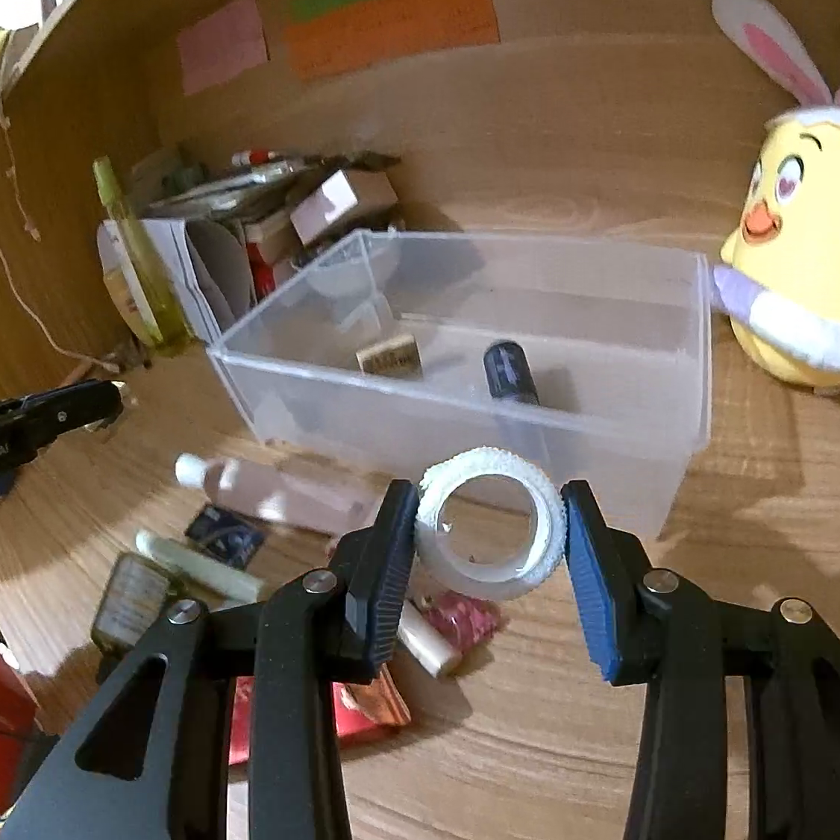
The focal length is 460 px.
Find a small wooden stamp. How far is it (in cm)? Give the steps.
Position in the image: (389, 356)
Edge pixels: (358, 364), (418, 352)
Apparent span = √((418 − 358)² + (364 − 352)²) = 61 px
True span ≈ 4.1 cm
Distance = focal length × true span ÷ apparent span = 460 × 4.1 ÷ 61 = 30.9 cm
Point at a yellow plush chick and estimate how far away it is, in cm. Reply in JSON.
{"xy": [833, 245], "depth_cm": 17.7}
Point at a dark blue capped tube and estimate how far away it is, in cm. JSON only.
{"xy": [510, 375], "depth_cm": 25.5}
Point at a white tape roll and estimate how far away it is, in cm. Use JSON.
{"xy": [490, 533], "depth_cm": 21.4}
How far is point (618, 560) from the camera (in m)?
0.08
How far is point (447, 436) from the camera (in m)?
0.20
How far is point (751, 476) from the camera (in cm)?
21.3
